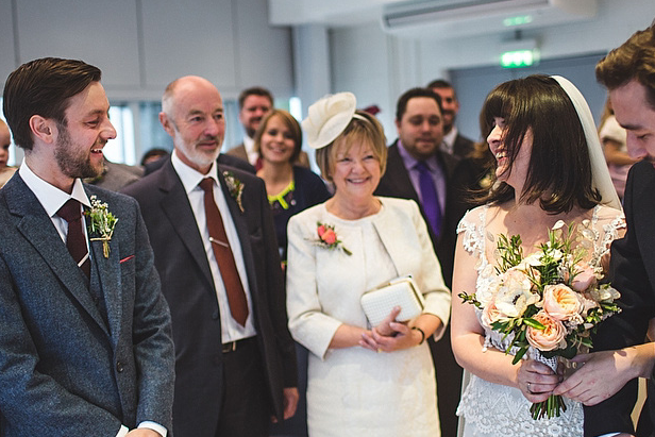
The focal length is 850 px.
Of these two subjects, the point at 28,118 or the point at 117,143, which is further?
the point at 117,143

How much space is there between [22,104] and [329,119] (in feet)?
4.57

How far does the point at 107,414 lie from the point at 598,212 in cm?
142

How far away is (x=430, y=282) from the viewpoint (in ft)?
11.1

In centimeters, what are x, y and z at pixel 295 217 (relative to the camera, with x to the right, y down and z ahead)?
(-13, 0, 339)

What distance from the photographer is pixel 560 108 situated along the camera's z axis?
2303 mm

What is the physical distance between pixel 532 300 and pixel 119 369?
1.09 m

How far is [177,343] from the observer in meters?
3.08

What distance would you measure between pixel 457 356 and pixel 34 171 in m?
1.29

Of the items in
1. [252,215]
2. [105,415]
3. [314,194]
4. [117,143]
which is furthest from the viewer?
[117,143]

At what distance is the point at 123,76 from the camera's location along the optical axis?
27.0 feet

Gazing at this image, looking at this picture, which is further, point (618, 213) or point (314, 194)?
point (314, 194)

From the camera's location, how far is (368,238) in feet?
10.8

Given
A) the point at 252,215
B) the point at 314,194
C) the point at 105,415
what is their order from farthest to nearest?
the point at 314,194, the point at 252,215, the point at 105,415

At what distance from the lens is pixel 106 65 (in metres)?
8.12

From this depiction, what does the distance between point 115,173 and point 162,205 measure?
1461 millimetres

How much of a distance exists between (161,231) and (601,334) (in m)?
1.68

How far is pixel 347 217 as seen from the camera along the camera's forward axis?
334cm

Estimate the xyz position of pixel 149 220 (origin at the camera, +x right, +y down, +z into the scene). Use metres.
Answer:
(-0.66, 0.01, 3.17)

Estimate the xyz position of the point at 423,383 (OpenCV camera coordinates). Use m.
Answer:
(0.37, 0.63, 3.25)

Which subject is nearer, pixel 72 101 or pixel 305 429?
pixel 72 101

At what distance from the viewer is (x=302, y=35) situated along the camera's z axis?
9.73m

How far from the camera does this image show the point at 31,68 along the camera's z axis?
7.71 ft
